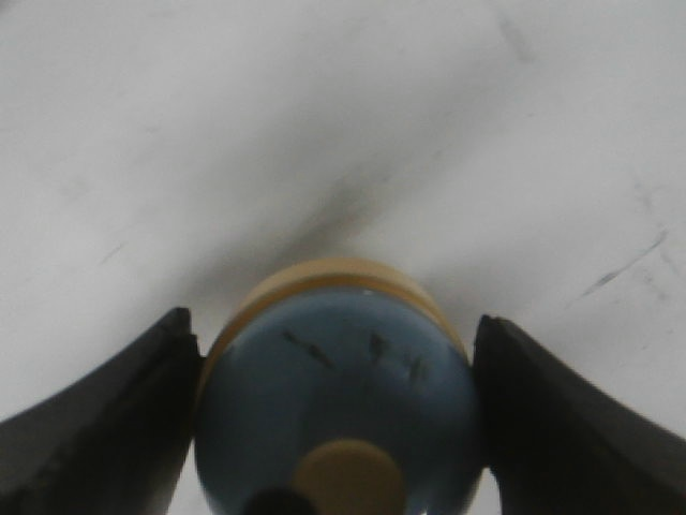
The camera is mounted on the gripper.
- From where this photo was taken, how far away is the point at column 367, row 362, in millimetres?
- Roughly 90 mm from the viewpoint.
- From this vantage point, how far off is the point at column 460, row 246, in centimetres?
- Its depth is about 17.8 cm.
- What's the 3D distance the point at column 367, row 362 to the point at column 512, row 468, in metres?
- I get 0.037 m.
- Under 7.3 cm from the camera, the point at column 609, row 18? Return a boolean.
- False
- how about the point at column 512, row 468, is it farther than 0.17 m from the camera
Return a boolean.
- False
